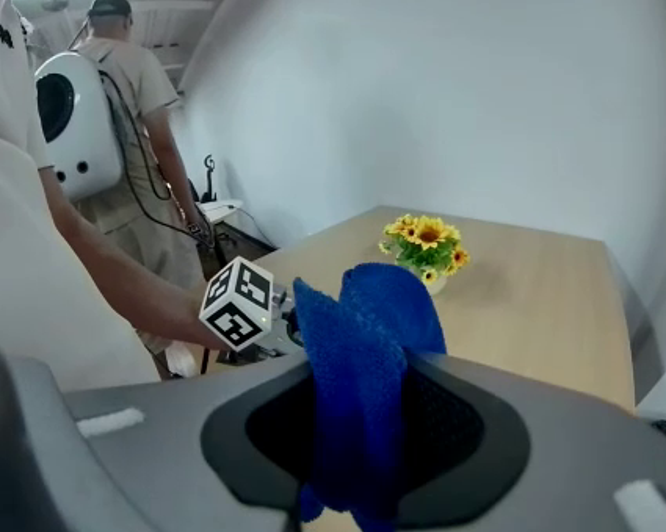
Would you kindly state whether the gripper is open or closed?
The gripper appears to be closed on an item.

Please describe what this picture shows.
A gripper-mounted camera views a wooden table with a pot of yellow flowers, a blue fluffy cloth at the gripper, a person's arm beside a cube bearing black-and-white markers, and another person in the background wearing a cap and a white backpack-like device.

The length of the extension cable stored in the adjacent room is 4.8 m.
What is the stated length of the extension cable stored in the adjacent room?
The stated length of the extension cable is 4.8 m.

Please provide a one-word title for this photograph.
Workspace

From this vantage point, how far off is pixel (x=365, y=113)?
98.8 centimeters

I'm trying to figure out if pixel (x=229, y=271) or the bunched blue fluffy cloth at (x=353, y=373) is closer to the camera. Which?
The bunched blue fluffy cloth at (x=353, y=373)

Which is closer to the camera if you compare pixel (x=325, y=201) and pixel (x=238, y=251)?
Pixel (x=325, y=201)

